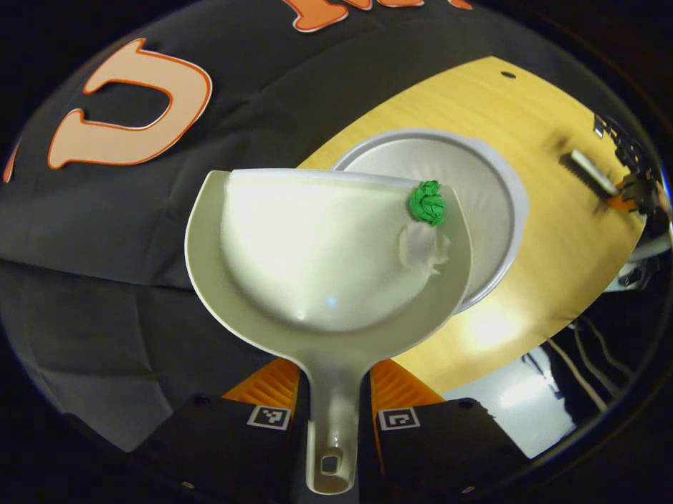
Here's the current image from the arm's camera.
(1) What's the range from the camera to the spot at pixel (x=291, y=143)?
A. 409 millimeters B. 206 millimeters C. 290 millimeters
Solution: A
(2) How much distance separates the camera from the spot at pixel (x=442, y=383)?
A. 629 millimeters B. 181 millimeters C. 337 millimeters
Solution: C
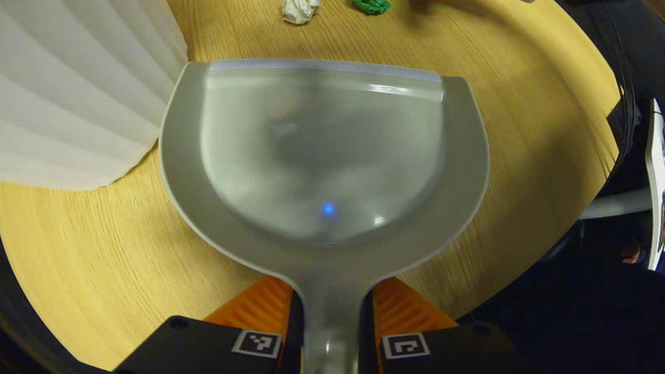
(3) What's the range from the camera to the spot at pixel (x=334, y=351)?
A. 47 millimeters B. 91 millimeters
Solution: B
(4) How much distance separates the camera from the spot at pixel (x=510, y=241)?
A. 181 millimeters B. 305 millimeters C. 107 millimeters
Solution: A
